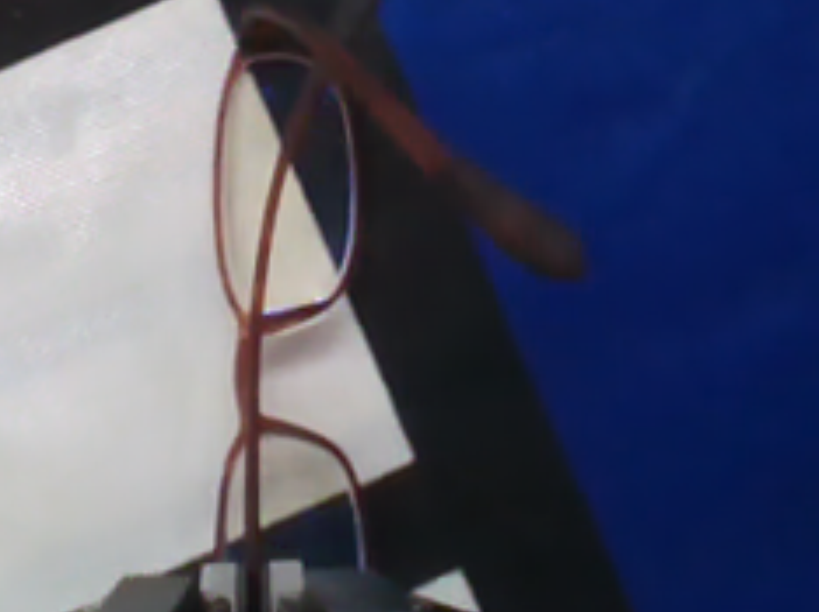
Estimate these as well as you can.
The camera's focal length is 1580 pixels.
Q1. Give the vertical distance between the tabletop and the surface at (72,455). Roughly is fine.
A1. 0 inches.

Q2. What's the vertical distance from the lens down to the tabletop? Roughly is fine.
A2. 11 inches.

